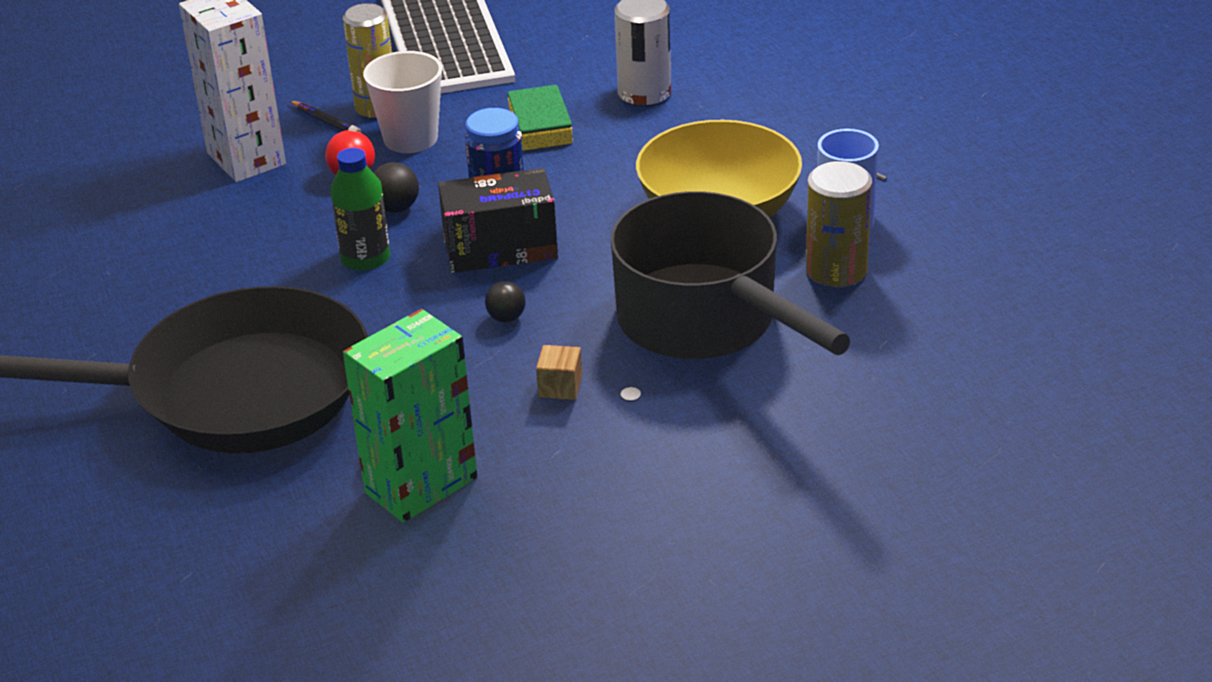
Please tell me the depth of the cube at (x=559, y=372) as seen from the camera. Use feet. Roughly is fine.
Approx. 6 ft

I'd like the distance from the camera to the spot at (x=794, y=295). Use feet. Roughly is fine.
Approx. 7 ft

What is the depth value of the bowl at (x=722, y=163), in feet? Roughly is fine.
Approx. 7 ft

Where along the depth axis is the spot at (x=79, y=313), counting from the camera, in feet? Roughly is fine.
Approx. 7 ft

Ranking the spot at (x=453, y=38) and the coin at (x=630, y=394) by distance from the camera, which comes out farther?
The spot at (x=453, y=38)

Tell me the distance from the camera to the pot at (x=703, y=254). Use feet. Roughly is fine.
Approx. 7 ft

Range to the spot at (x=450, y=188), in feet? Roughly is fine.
Approx. 7 ft

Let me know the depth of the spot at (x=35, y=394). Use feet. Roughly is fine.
Approx. 7 ft

